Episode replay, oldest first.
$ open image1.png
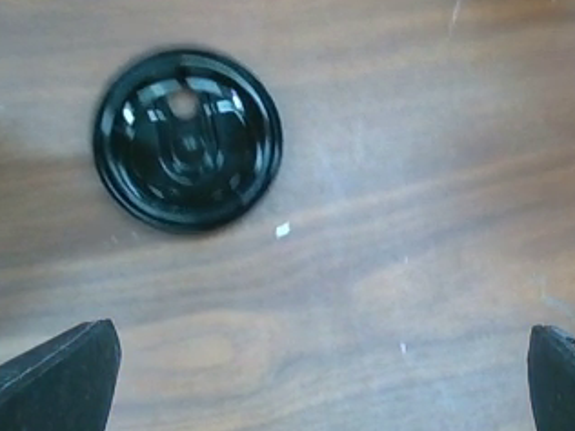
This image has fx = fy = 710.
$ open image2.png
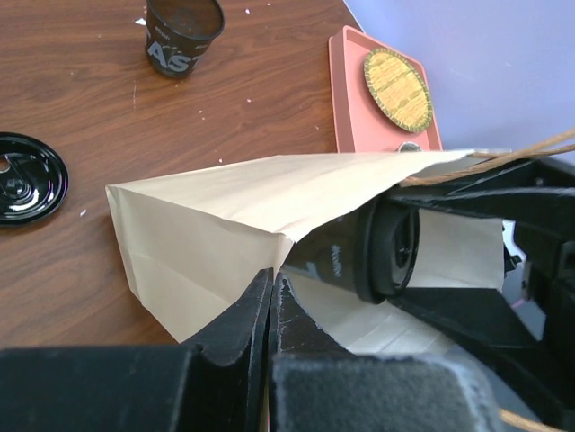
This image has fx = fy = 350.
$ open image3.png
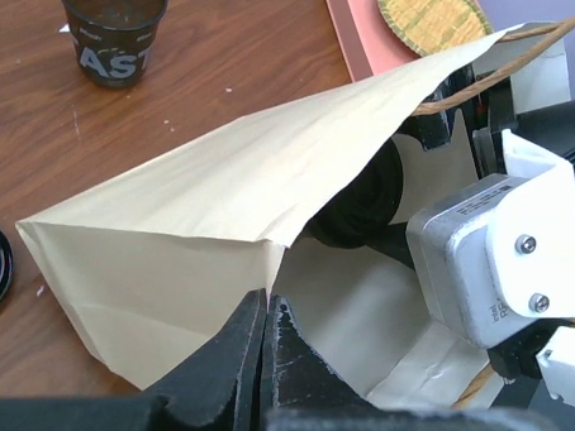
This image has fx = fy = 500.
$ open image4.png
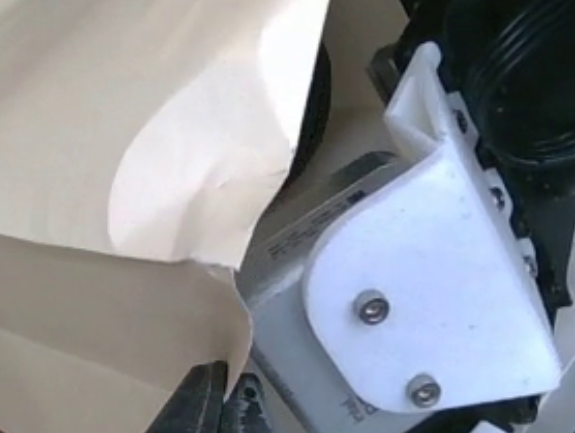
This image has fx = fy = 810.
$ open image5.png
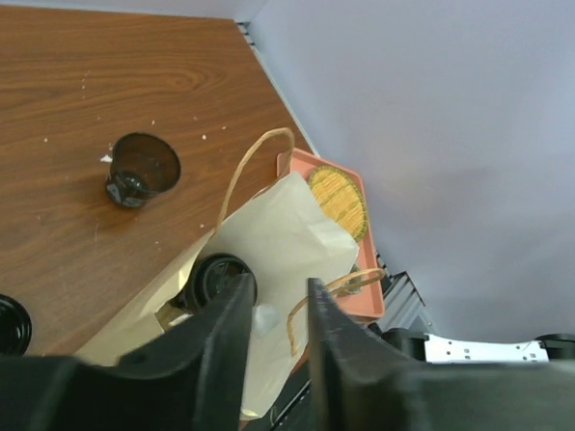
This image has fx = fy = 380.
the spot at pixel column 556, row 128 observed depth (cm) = 63.5
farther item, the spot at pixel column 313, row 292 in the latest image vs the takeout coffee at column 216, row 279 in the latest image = takeout coffee at column 216, row 279 in the latest image
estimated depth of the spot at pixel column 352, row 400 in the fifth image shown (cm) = 4.7
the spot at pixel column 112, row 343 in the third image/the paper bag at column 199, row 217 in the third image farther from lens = spot at pixel column 112, row 343 in the third image
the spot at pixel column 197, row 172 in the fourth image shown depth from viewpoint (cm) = 14.4
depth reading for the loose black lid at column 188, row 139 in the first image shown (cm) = 36.0
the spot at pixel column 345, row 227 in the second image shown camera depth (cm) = 21.9
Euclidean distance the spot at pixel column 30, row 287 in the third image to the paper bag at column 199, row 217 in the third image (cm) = 27.0
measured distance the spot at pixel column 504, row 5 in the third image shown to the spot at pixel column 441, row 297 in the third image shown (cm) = 71.2
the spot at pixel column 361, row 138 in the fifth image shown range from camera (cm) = 87.7
